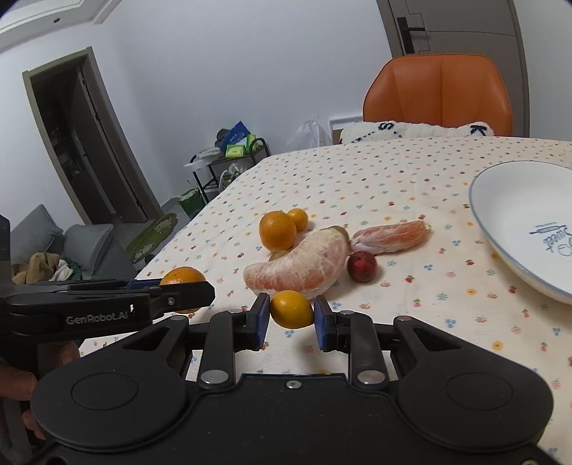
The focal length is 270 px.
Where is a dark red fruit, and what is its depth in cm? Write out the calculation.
Pixel: (362, 265)
Edge pixels: (362, 251), (362, 282)
Apparent span = 282 − 251 = 31 px
Physical span ≈ 2.5 cm
Distance from the camera = focal length × physical span / apparent span = 270 × 2.5 / 31 = 21.8 cm
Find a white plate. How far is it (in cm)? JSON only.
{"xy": [521, 205], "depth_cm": 20.1}
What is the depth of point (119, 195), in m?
2.565
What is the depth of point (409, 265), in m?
0.209
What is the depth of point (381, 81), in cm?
71.1
